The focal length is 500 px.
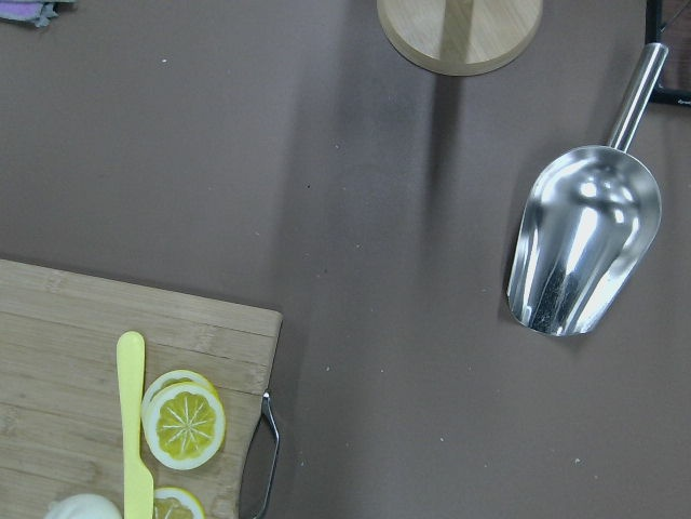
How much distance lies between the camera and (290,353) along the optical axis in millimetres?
403

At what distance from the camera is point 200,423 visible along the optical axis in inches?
14.22

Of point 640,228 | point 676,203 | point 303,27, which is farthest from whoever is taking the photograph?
point 303,27

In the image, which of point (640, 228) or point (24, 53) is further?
point (24, 53)

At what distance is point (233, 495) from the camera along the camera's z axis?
365mm

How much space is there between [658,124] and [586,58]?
0.085 metres

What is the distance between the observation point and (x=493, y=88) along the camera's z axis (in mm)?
446

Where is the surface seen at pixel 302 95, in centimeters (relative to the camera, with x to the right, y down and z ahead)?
(-4.0, -14.6, 45.0)

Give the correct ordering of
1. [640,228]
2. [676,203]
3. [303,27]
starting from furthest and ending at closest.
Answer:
[303,27]
[676,203]
[640,228]

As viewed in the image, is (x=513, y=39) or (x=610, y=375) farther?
(x=513, y=39)

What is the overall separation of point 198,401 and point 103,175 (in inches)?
8.66

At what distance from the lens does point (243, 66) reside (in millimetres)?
458

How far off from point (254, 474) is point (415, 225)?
23.5 cm

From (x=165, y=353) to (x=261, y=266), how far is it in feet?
0.331

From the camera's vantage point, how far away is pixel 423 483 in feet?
1.243

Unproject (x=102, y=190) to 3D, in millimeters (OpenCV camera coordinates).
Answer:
(-214, -59, 437)

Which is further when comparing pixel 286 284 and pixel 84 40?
pixel 84 40

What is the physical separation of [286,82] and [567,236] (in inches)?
10.82

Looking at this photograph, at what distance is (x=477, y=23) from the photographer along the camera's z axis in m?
0.447

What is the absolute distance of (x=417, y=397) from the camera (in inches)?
15.45

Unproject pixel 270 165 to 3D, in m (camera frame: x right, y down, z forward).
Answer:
(-0.067, -0.080, 0.437)

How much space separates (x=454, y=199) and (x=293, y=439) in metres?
0.236

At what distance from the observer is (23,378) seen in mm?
389
